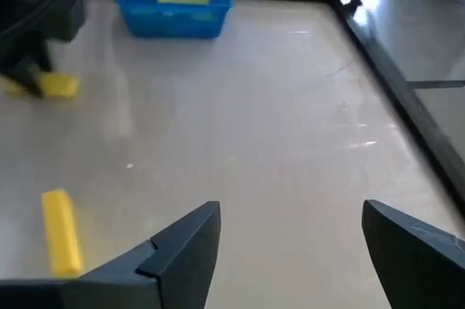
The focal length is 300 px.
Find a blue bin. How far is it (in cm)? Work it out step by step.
Location: (155, 20)
Edges: (124, 19), (224, 19)
Size in pixels = 224 − 124 = 100 px
Physical size ≈ 13.2 cm
Distance = focal length × physical size / size in pixels = 300 × 13.2 / 100 = 39.6 cm
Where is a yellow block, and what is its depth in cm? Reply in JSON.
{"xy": [58, 208], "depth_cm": 25.1}
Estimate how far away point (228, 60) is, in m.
0.43
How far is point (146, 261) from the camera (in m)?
0.06
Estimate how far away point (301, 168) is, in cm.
35.1
